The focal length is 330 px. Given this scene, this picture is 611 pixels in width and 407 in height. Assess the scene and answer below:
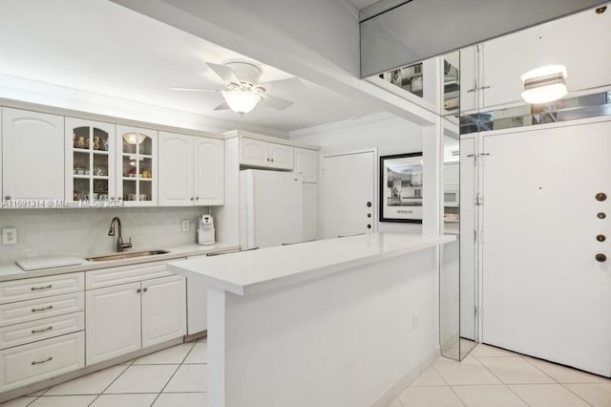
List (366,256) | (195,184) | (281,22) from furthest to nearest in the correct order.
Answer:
(195,184)
(366,256)
(281,22)

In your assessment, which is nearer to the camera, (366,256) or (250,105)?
(366,256)

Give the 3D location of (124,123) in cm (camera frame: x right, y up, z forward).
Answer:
(-168, 74, 307)

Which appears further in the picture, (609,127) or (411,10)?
(609,127)

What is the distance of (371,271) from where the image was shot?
81.8 inches

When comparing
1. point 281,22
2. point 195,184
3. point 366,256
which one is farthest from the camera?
point 195,184

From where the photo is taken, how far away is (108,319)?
2707mm

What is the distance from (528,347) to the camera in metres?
2.86

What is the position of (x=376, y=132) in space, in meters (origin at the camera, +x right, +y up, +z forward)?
(0.87, 0.87, 4.04)

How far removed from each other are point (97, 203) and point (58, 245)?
1.70 ft

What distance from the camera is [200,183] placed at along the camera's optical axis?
11.8 ft

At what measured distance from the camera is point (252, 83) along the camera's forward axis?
249 cm

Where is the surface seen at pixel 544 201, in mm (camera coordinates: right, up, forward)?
(1978, 20, 2744)

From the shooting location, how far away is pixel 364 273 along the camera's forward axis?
202 cm

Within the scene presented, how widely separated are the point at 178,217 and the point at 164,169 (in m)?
0.65

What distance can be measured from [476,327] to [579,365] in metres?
0.75

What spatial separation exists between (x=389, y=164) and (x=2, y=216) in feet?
12.0

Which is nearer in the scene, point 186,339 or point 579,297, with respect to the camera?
point 579,297

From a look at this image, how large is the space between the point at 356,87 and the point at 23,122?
8.30 feet

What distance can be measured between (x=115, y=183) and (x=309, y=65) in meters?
2.33

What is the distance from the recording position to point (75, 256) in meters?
3.04

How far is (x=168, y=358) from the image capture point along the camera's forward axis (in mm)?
2896

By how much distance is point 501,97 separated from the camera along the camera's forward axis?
2.91 metres
